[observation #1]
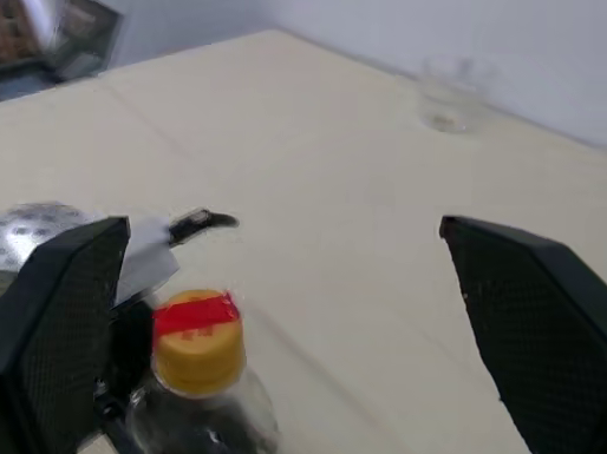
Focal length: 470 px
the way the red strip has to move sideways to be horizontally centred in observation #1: right.
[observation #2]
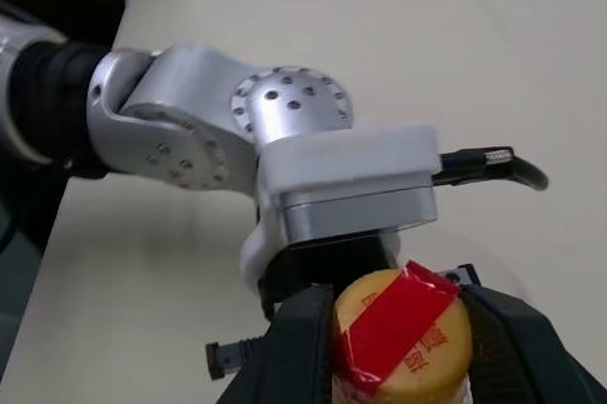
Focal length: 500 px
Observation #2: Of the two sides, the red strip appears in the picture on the right.
